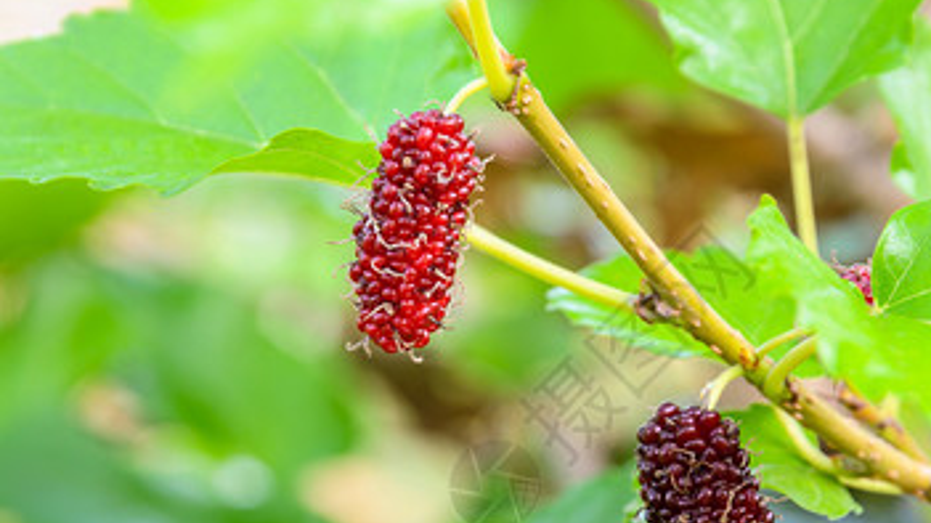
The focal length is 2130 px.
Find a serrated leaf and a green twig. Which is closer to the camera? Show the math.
Serrated leaf: pixel (706, 280), depth ~ 24.4 cm
Green twig: pixel (545, 269), depth ~ 21.9 cm
Compare the depths: 21.9 < 24.4
Answer: green twig
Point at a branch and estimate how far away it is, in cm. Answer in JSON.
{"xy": [759, 365], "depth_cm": 21.8}
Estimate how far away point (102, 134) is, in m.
0.239
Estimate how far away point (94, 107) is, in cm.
24.4
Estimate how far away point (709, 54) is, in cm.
26.4
